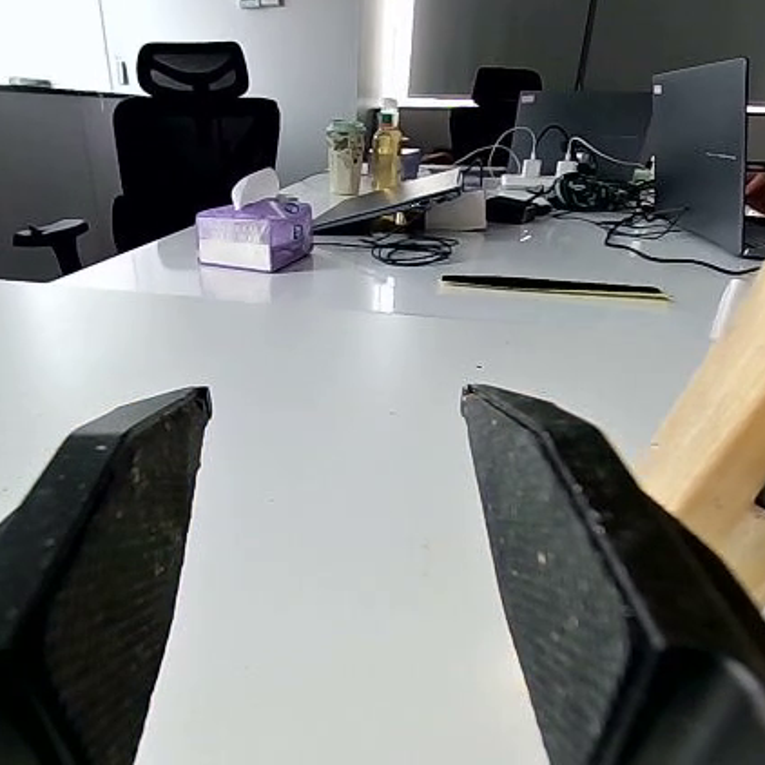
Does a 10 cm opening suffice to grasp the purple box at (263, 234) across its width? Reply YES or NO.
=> YES.
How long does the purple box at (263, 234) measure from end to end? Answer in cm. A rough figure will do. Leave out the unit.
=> 13
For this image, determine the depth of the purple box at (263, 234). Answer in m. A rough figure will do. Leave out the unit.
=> 0.59
